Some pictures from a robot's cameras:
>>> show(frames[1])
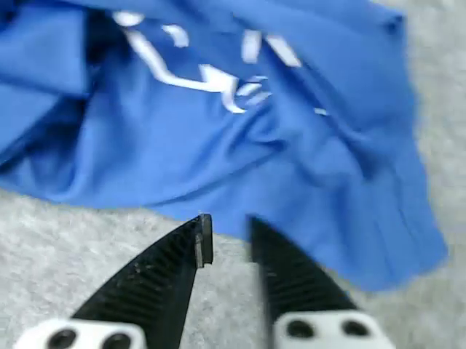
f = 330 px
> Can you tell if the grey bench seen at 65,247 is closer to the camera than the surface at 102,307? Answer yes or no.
no
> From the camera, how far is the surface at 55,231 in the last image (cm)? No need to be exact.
The camera's distance to the surface at 55,231 in the last image comes out to 17 cm.
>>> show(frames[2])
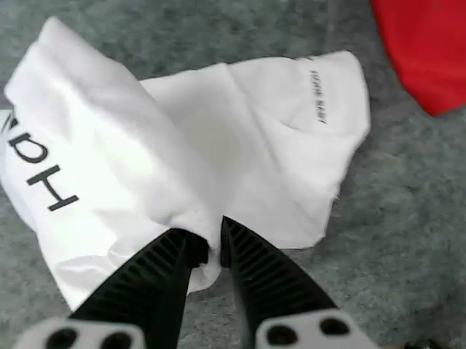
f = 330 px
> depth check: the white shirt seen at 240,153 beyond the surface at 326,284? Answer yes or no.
no
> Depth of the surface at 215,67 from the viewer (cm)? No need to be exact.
Seen from the camera, the surface at 215,67 lies at a depth of 20 cm.
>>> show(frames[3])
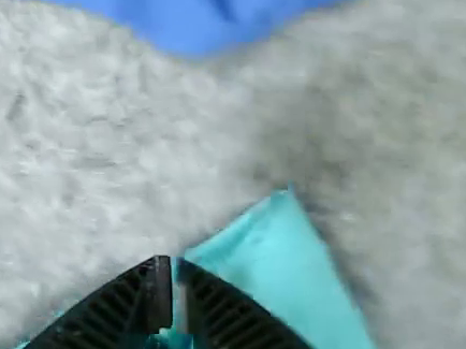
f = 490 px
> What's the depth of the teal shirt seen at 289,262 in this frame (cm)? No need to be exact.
Seen from the camera, the teal shirt seen at 289,262 lies at a depth of 15 cm.
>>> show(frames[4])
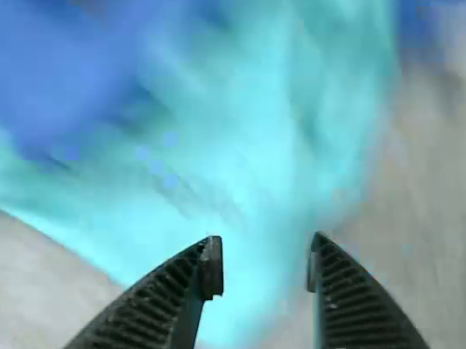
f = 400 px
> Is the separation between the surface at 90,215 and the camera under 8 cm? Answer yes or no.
no
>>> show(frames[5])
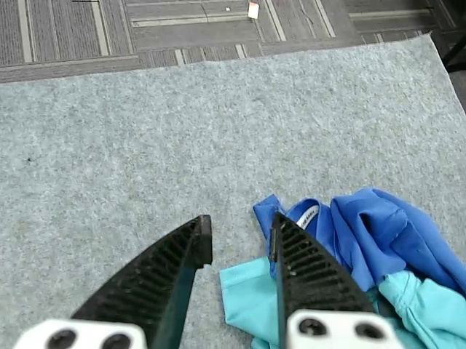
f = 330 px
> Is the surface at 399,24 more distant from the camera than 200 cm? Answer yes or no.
no
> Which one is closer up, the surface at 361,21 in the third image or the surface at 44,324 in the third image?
Between the surface at 361,21 in the third image and the surface at 44,324 in the third image, the one that comes first in depth is the surface at 361,21 in the third image.
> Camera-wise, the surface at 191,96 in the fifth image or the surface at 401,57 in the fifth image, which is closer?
Weighing the surface at 191,96 in the fifth image against the surface at 401,57 in the fifth image for camera distance, the nearer is the surface at 191,96 in the fifth image.
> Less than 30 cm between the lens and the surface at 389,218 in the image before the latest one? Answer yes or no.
yes
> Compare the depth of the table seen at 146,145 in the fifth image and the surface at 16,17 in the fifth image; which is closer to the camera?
Checking the table seen at 146,145 in the fifth image against the surface at 16,17 in the fifth image, the one with less depth is the table seen at 146,145 in the fifth image.
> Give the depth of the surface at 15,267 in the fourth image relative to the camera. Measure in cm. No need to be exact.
From where the picture was taken, the surface at 15,267 in the fourth image is about 20 cm away.
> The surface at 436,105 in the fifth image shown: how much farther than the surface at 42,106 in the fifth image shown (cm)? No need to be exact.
The difference in camera distance, the surface at 436,105 in the fifth image shown minus the surface at 42,106 in the fifth image shown, is 7 cm.
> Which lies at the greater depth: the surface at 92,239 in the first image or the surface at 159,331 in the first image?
Of the two, the surface at 92,239 in the first image and the surface at 159,331 in the first image, the farther is the surface at 92,239 in the first image.
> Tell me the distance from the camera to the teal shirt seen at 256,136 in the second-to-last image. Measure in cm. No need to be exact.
From the lens, the teal shirt seen at 256,136 in the second-to-last image is about 20 cm away.
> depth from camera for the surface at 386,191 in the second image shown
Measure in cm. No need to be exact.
The range from the camera to the surface at 386,191 in the second image shown is 22 cm.
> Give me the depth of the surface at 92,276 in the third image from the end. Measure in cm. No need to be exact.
The surface at 92,276 in the third image from the end is at a depth of 16 cm.
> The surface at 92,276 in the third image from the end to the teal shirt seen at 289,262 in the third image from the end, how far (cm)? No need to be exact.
The distance separating the surface at 92,276 in the third image from the end and the teal shirt seen at 289,262 in the third image from the end is roughly 7 cm.
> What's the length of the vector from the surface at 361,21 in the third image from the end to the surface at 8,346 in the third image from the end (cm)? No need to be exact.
The 3D distance between the surface at 361,21 in the third image from the end and the surface at 8,346 in the third image from the end comes to 17 cm.
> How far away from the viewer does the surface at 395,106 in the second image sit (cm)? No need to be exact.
In camera coordinates, the surface at 395,106 in the second image has a depth of 21 cm.
